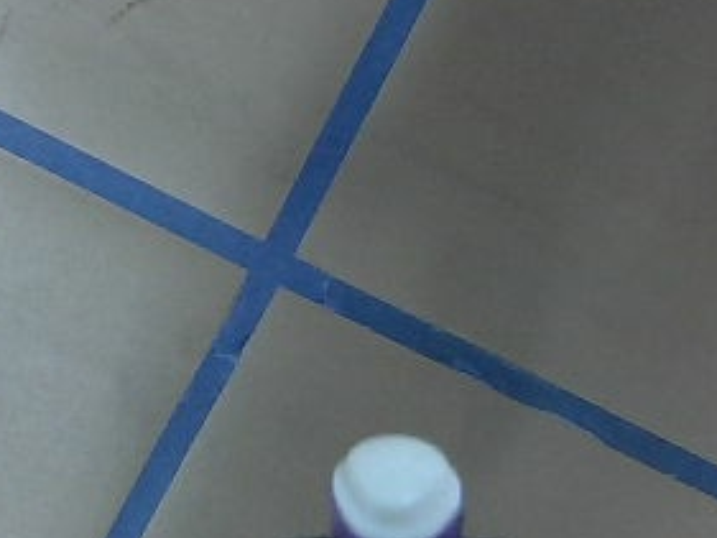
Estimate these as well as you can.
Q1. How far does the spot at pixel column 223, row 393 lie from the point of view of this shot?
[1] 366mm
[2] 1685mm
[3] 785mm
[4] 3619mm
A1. [1] 366mm

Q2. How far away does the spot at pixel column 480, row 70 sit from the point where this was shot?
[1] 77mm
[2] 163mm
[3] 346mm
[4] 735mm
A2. [3] 346mm

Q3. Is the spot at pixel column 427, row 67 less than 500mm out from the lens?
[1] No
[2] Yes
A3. [2] Yes

